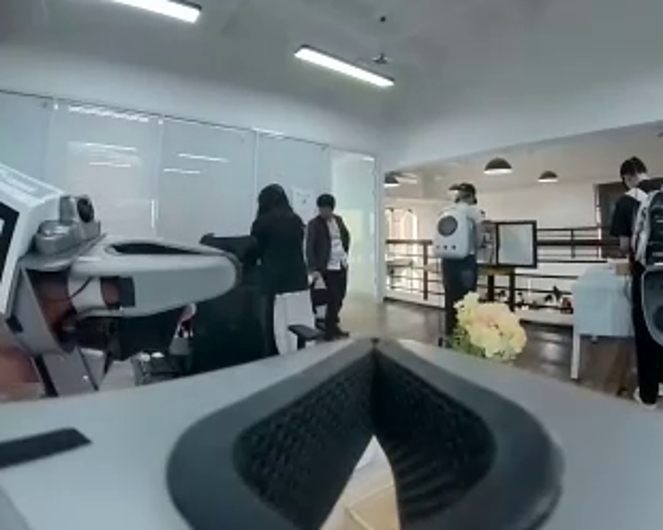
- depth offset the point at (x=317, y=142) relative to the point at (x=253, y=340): 2.32 m.
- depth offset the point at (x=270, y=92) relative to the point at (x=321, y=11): 0.85 m.
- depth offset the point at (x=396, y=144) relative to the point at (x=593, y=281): 2.52 m.
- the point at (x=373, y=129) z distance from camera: 4.54 m.
